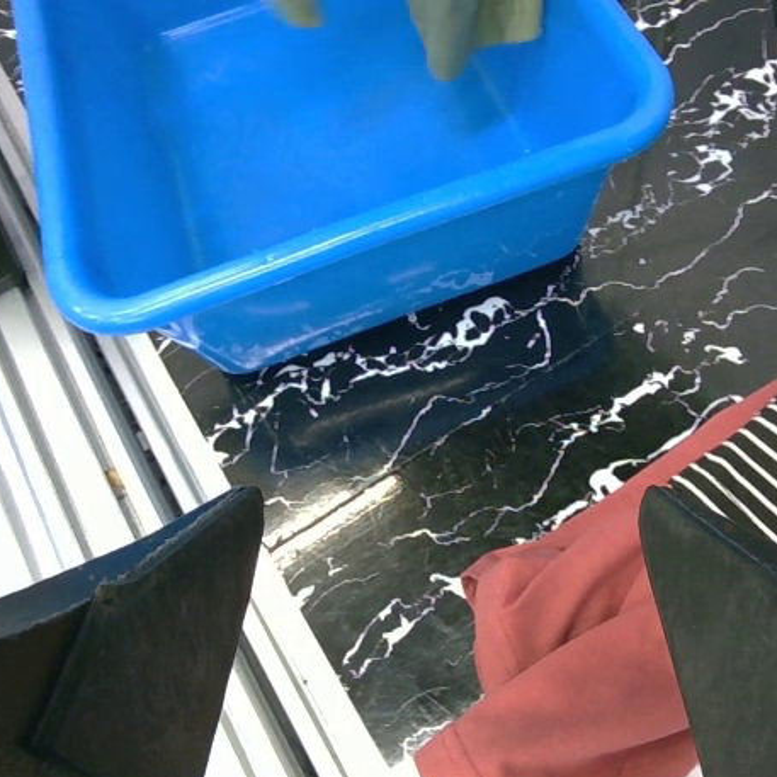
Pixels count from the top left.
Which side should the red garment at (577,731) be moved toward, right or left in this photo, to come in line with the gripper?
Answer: left
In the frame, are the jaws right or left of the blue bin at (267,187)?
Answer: right
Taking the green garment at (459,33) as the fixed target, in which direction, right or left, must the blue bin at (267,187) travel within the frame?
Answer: right
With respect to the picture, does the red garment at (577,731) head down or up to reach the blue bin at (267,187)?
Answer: up
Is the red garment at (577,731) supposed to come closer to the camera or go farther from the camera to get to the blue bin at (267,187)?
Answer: farther
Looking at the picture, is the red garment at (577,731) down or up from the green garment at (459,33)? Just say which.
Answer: down
